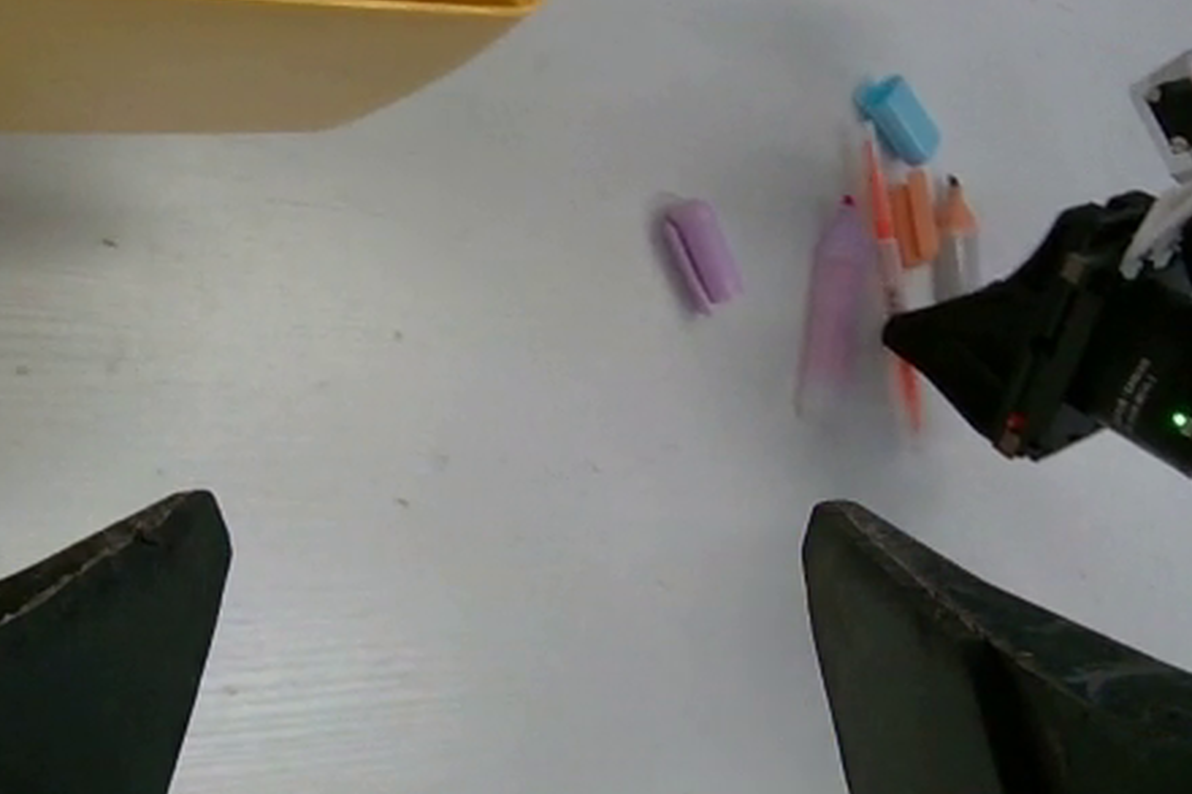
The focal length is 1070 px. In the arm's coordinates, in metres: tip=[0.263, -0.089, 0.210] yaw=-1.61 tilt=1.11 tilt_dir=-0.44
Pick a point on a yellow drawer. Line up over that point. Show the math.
Yellow drawer: pixel (23, 12)
Going straight down, the gripper lands at: (122, 503)
Gap right in the image ≈ -0.060 m
Gap up in the image ≈ 0.067 m
Image right, in the arm's axes = (cos(yaw), sin(yaw)) = (cos(-1.61), sin(-1.61)) = (-0.039, -0.999)
Image up, in the arm's axes = (-sin(yaw), cos(yaw)) = (0.999, -0.039)
Move = gap right · image right + gap up · image up = -0.060 · (-0.039, -0.999) + 0.067 · (0.999, -0.039) = (0.069, 0.057) m
Goal = tip + move = (0.263, -0.089) + (0.069, 0.057) = (0.332, -0.032) m
Distance to move = √(0.069² + 0.057²) = 0.089 m
Lined up before moving (within 0.02 m)? 0.089 ≥ 0.02, so no
